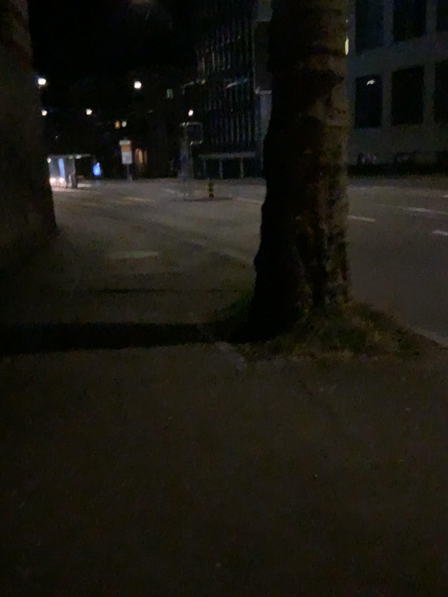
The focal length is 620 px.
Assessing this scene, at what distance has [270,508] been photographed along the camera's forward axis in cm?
269

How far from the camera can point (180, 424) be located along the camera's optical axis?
139 inches

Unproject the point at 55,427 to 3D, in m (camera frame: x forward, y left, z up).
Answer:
(3.50, 0.95, -0.73)

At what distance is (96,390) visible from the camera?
158 inches

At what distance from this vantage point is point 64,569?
2.29m

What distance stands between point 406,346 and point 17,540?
3.19 m

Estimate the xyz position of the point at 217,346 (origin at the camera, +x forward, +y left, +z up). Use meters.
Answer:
(4.84, 0.05, -0.38)

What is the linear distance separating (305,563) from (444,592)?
0.49 m

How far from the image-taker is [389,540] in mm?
2461

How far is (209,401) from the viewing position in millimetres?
3827

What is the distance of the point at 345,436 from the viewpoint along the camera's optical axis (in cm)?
335

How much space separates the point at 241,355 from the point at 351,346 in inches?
32.2

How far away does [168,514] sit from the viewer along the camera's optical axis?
265cm

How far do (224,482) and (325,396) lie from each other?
1.17 meters

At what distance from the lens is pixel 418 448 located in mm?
3235

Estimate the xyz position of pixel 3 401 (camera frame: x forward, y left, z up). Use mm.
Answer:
(3890, 1389, -651)
